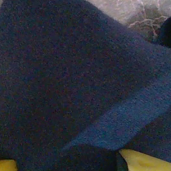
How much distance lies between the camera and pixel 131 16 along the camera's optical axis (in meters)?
0.084

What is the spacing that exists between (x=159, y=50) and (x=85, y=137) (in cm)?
3.6

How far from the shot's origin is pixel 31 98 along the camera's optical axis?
0.079 m

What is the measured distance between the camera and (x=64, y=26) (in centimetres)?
7.5

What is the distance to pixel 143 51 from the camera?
77 millimetres

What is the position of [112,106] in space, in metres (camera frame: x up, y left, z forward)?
(-0.006, -0.008, 0.081)

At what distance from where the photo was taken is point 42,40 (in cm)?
7.5

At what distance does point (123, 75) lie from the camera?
7.8 centimetres

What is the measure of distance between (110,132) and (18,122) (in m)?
0.030

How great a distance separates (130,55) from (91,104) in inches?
0.75

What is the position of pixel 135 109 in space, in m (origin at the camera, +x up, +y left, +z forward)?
(-0.007, -0.016, 0.082)

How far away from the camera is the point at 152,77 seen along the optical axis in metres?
0.079

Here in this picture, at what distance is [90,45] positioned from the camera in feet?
0.249

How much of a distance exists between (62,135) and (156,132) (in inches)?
1.22
